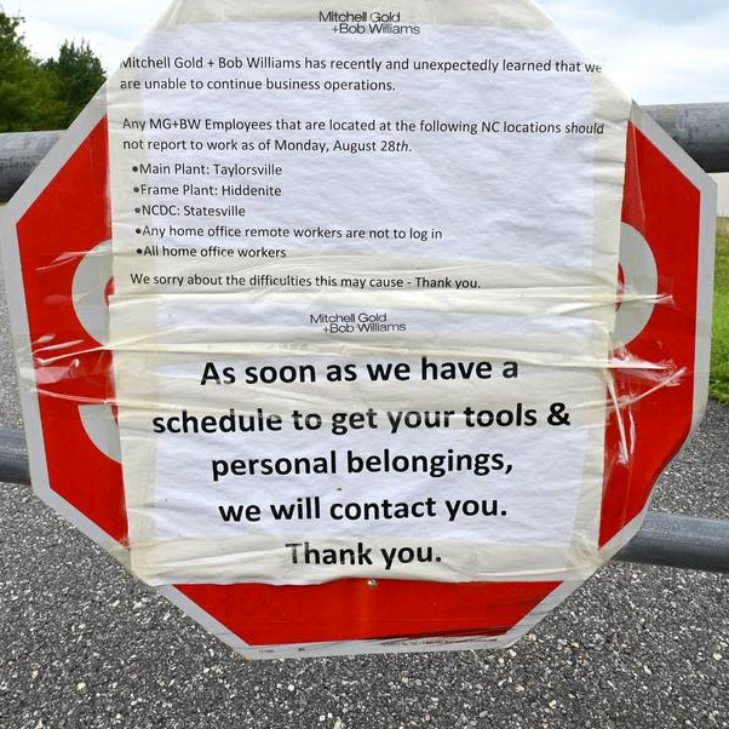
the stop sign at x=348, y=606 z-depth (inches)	29.4
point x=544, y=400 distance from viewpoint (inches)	27.7
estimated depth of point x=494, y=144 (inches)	25.9
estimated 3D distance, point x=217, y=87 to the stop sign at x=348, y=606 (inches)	18.1
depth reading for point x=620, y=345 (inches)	27.5
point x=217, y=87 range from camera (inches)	25.7
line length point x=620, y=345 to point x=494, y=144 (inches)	7.9
